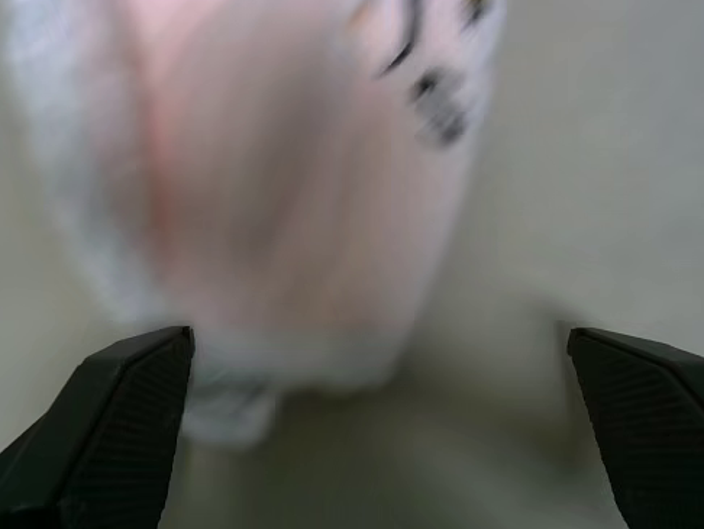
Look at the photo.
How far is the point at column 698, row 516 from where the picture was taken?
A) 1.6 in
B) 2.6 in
B

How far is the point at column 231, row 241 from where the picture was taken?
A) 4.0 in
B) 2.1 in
A

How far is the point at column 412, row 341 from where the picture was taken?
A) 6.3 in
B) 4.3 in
B

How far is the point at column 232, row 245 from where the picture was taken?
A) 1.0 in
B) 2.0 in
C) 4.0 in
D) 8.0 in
C

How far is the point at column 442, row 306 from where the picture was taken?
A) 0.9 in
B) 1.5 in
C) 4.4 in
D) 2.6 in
C

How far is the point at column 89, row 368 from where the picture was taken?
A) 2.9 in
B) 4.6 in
A

